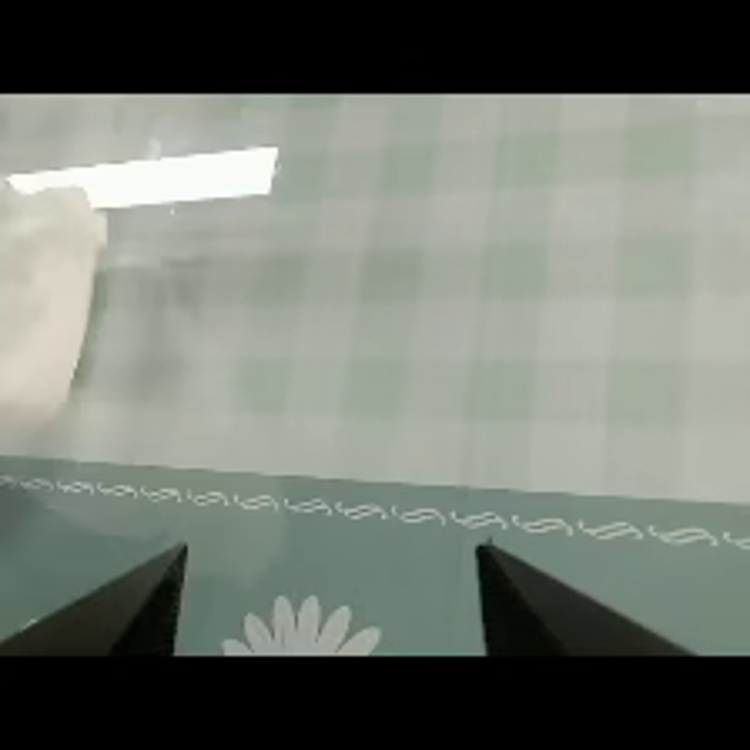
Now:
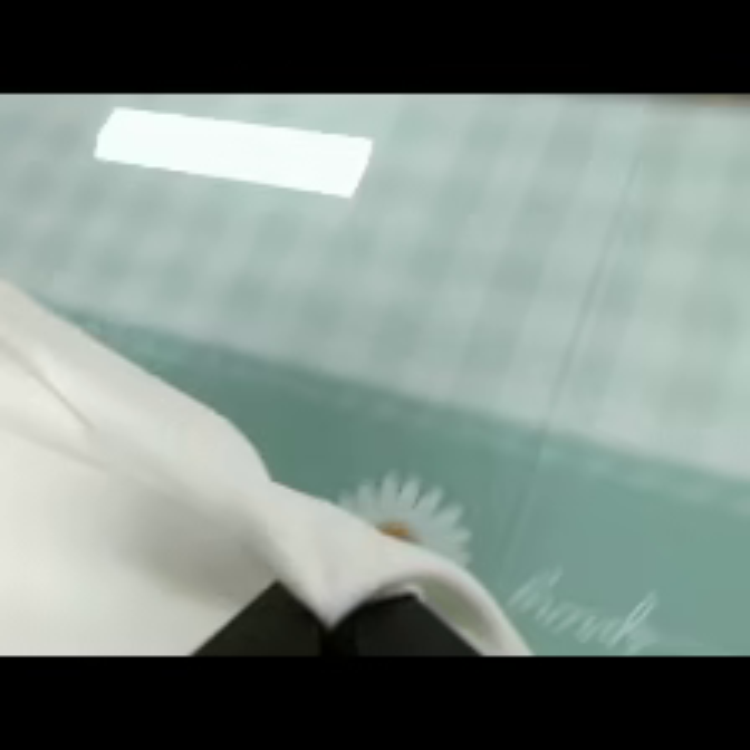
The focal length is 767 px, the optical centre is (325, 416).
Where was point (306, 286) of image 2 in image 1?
[149, 358]
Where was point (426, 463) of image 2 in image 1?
[338, 567]
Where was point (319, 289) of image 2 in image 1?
[166, 359]
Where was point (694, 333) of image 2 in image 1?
[652, 310]
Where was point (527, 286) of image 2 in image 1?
[421, 295]
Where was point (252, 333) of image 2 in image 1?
[95, 434]
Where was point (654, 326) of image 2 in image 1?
[597, 312]
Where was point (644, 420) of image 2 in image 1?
[613, 446]
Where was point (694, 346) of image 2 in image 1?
[657, 328]
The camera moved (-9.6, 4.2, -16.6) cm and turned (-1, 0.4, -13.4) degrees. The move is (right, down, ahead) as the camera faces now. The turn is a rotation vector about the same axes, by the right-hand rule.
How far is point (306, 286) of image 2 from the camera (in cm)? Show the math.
Match in image 1: (149, 358)
Lens distortion: small
With the camera's turn undone = (149, 358) rotated by (1, -0.4, 13.4) degrees = (163, 305)
Disparity in x = 163 - 306 = -143 px
Pixels from centre = 163 - 325 = -162 px
Depth = (focal length * move right - pixels from centre * move ahead) / disparity = (767 * (-9.6) - (-162) * (-16.6)) / (-143) = (-7363.2 - 2689.2) / (-143) = -10052.4 / (-143) = 70.3 cm
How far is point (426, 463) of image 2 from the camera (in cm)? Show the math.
Match in image 1: (338, 567)
Lens distortion: small
With the camera's turn undone = (338, 567) rotated by (1, -0.4, 13.4) degrees = (299, 552)
Disparity in x = 299 - 426 = -127 px
Pixels from centre = 299 - 325 = -26 px
Depth = (focal length * move right - pixels from centre * move ahead) / disparity = (767 * (-9.6) - (-26) * (-16.6)) / (-127) = (-7363.2 - 431.6) / (-127) = -7794.8 / (-127) = 61.4 cm
